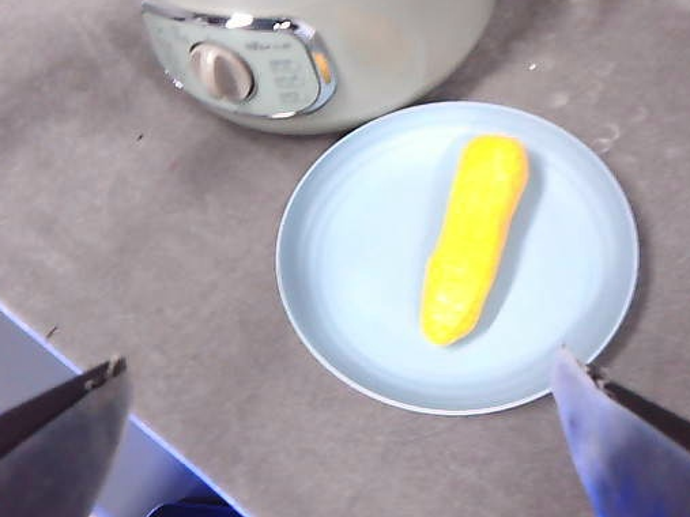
Distance from the jaw tips to the plate at column 351, row 257 along the approach axis, in centimeters? Round it. Digits only.
Answer: 23
Hey, is the hand aimed at the plate at column 351, row 257 to within about 3.1 centimetres? Answer yes or no.
Answer: no
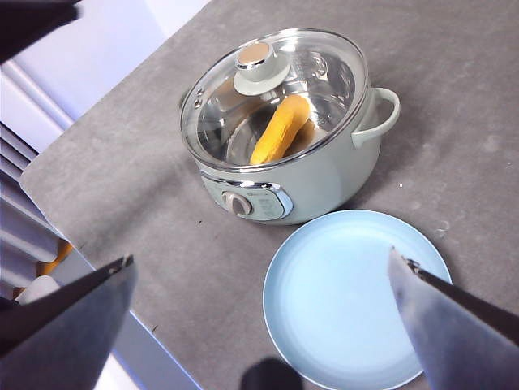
Distance from the jaw tips to the plate at column 356, row 301 along the approach axis, in centimeters? Round it. Digits only.
Answer: 22
Hey, is the hand aimed at the corn at column 280, row 131 to within about 2 centimetres? Answer yes or no.
Answer: no
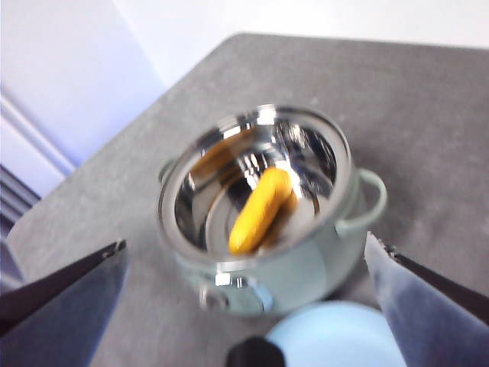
Distance from the jaw tips to the yellow-orange corn at column 260, row 210 along the approach axis, in centimeters? Round it. Digits only.
Answer: 27
